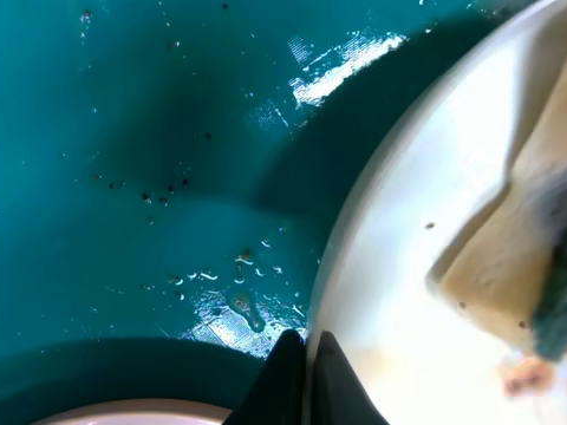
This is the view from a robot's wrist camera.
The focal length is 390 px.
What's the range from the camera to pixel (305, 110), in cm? Depth: 12.1cm.
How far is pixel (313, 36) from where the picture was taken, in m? Its depth is about 0.115m.
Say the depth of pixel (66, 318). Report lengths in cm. About 13.6cm from the camera.
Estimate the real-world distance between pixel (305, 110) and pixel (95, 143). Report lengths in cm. About 6.5cm.
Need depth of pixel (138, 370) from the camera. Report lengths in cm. Roughly 14.4cm from the viewpoint.
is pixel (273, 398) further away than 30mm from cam yes
